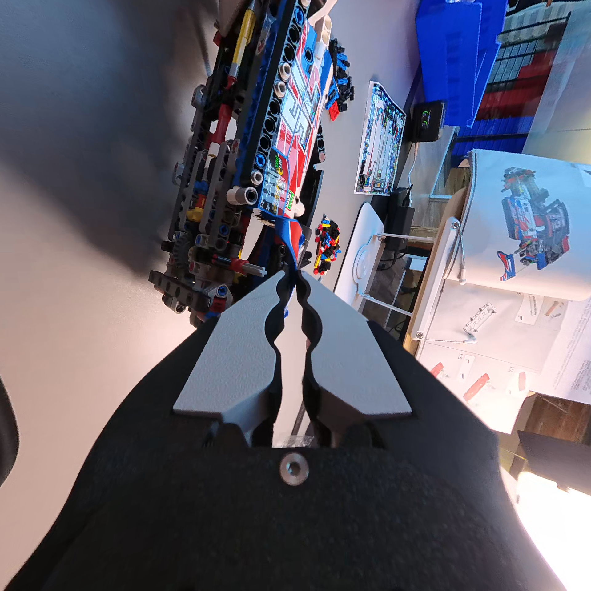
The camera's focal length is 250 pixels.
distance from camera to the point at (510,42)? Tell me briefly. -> About 3776 mm.
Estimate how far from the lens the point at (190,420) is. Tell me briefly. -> Somewhere near 62 mm.
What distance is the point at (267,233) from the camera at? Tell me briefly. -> About 146 mm from the camera.
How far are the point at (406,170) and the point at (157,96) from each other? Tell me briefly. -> Somewhere around 619 mm.
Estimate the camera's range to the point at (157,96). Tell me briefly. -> Maybe 175 mm.
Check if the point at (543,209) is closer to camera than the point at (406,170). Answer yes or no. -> Yes.
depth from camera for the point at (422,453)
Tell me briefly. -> Somewhere near 56 mm.
